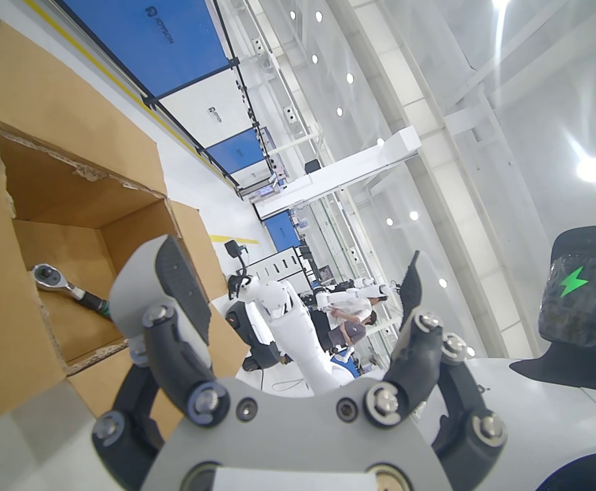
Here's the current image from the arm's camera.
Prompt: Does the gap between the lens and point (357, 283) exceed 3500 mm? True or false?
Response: false

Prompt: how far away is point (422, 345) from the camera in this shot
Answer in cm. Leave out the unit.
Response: 7.4

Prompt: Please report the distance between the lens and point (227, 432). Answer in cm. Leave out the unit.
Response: 5.4

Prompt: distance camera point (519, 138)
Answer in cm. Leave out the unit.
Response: 362.2

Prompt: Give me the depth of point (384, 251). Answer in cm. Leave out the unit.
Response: 713.8

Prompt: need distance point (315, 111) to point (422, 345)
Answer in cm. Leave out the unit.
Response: 768.3

